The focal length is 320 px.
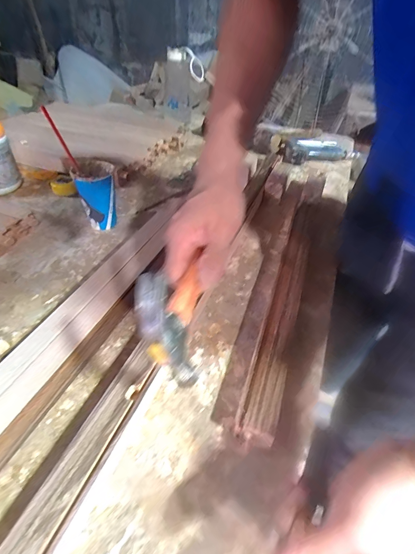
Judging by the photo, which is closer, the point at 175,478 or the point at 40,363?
the point at 175,478

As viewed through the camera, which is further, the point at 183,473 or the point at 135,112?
the point at 135,112

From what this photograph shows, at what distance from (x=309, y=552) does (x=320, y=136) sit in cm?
117.0

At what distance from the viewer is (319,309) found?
0.51 m

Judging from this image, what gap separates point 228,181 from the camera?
1.069 feet

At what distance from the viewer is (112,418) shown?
0.35 m

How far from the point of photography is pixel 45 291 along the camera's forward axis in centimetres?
53.6

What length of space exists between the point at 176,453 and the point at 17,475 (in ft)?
0.56

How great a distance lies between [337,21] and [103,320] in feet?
4.54

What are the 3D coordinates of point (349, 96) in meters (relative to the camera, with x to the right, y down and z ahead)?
(0.805, -1.024, 1.815)

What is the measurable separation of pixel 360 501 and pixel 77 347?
339mm

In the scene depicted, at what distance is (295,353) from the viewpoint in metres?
0.43

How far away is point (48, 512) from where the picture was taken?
0.930ft

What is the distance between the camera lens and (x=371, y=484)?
0.22 m

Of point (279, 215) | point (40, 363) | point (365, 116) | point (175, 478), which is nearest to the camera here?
point (175, 478)

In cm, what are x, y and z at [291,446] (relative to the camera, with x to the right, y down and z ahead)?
(9.7, 19.6, 36.4)

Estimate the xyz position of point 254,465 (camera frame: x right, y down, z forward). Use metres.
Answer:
(0.052, 0.209, 0.349)

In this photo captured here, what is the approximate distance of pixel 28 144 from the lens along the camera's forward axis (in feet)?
2.98

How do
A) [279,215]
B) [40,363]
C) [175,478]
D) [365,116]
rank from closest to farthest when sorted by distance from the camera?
[175,478] → [40,363] → [279,215] → [365,116]

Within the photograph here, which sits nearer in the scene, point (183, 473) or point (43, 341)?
point (183, 473)

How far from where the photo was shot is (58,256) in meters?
0.61

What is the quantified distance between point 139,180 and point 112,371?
1.880 ft

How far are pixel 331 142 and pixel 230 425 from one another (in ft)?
3.28
